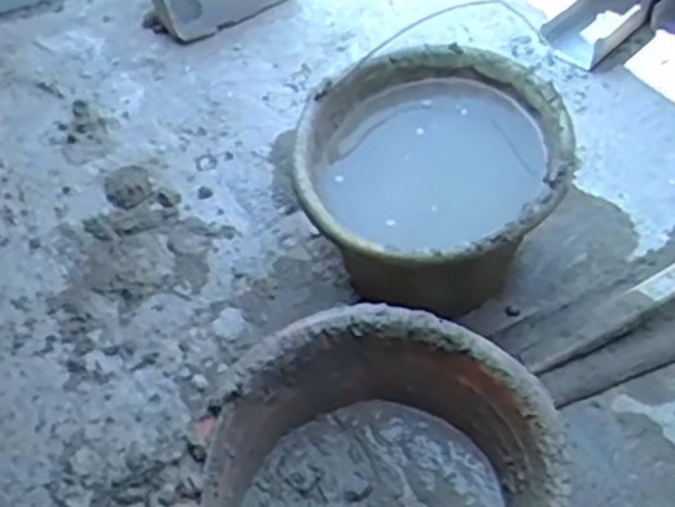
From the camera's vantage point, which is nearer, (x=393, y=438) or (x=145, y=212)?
(x=393, y=438)

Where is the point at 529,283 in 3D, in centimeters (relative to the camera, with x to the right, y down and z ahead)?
(19.4, 3.0, 81.3)

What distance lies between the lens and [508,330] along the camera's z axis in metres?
0.791

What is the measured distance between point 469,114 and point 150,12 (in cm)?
51.3

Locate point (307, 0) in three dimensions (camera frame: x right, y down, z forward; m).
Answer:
(-0.040, -0.337, 1.079)

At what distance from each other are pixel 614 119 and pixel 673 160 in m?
0.084

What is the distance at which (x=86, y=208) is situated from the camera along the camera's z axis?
895mm

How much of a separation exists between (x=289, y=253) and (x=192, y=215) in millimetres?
121

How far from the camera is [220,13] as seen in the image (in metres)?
1.012

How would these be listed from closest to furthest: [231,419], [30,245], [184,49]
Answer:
[231,419]
[30,245]
[184,49]

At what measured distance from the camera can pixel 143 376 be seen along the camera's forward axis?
2.519 feet

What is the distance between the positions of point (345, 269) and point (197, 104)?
0.313 m

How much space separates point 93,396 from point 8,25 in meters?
0.593

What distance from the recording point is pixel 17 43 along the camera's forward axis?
3.518 ft

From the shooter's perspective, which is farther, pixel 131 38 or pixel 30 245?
pixel 131 38

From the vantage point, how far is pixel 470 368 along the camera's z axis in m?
0.592

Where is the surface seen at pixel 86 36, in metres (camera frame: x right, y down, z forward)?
(-0.329, -0.283, 1.066)

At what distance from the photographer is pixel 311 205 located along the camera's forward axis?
0.670 metres

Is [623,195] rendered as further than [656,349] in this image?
Yes

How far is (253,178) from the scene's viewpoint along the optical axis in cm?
90.7

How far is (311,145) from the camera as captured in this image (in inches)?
28.13

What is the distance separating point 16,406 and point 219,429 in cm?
29.4

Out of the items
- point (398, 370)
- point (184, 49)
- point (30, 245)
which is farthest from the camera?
point (184, 49)
